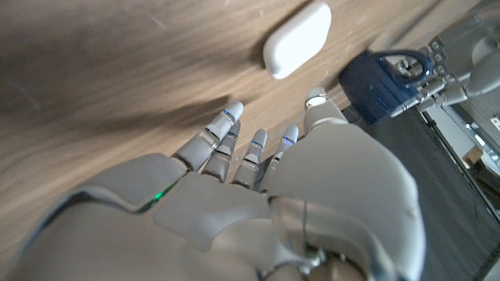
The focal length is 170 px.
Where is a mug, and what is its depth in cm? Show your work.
Location: (379, 89)
Endpoints: (370, 50), (405, 101)
Size in pixels = √((405 - 370)² + (101 - 50)²) = 62 px
Actual size ≈ 9.7 cm
Depth = focal length · actual size / size in pixels = 170 · 9.7 / 62 = 26.6 cm
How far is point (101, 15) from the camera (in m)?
0.07
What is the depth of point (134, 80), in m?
0.11
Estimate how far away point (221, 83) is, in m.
0.16
